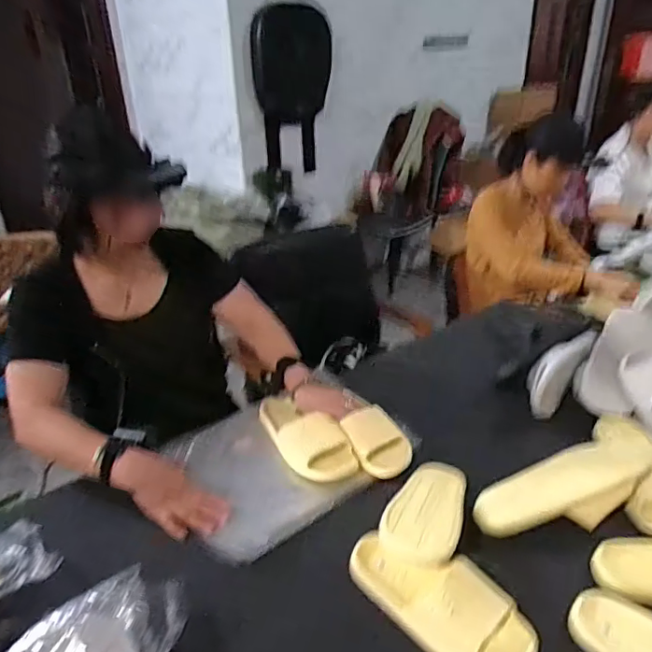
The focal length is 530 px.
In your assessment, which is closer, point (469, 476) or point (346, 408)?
point (469, 476)

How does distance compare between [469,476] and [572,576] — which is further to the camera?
[469,476]

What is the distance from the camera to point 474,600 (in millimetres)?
672

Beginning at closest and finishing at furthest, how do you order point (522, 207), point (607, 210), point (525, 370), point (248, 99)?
point (525, 370) < point (522, 207) < point (607, 210) < point (248, 99)

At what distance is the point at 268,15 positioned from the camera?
2.495m

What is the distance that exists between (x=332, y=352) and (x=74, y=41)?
196.3 centimetres

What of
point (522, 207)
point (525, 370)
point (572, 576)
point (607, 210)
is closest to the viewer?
point (572, 576)

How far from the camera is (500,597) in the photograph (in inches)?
26.82

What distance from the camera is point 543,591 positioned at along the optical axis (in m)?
0.709

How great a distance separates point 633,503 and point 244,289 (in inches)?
32.03

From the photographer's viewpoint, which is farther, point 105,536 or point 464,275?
point 464,275

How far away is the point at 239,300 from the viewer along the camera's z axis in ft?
3.797

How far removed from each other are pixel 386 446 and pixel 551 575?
1.056ft

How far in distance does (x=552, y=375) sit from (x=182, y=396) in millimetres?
742

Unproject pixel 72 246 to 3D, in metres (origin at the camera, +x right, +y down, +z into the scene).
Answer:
(-0.438, -0.138, 0.923)

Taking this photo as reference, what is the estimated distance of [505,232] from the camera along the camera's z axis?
173.8 centimetres

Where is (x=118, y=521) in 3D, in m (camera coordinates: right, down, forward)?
(-0.300, 0.283, 0.772)

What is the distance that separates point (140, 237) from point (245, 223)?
1495 millimetres

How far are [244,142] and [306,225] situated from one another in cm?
51.1

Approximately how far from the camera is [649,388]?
3.284 feet

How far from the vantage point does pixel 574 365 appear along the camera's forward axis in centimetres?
107.5

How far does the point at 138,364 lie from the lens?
1.061 metres

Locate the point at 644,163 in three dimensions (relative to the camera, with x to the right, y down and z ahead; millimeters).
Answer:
(1397, -712, 2349)
